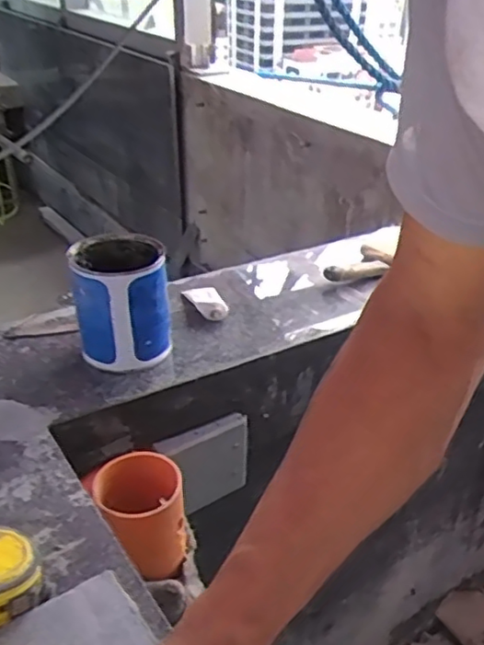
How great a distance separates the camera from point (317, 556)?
1.080 feet

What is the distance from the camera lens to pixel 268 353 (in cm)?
74.4

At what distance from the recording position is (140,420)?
2.237 feet

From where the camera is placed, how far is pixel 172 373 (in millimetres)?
708

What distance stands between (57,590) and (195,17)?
2.49 m

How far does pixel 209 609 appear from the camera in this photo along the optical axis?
31.6 centimetres

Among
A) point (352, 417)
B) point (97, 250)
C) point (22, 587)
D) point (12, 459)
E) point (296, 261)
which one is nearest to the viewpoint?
point (352, 417)

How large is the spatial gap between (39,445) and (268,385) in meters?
0.28

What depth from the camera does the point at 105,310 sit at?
0.66 m

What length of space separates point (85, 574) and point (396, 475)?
0.26 m

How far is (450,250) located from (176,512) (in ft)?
1.26

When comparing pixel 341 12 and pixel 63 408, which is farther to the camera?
pixel 341 12

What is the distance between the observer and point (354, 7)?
1353 mm

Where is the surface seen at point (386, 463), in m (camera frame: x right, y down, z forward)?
(0.083, 0.081, 0.345)

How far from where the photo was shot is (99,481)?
1.967 ft

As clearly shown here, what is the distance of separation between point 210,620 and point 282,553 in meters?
0.05

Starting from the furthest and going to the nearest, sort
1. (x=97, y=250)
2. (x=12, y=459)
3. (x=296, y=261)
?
(x=296, y=261) > (x=97, y=250) > (x=12, y=459)

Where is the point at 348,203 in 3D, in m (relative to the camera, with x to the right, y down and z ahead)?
(0.322, -0.355, 1.881)

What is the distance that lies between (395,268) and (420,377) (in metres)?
0.07

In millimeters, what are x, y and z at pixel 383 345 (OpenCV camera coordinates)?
(82, 14, 356)

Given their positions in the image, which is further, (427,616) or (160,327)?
(427,616)

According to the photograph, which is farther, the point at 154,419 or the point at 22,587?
the point at 154,419

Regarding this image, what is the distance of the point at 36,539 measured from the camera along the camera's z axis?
0.50 m
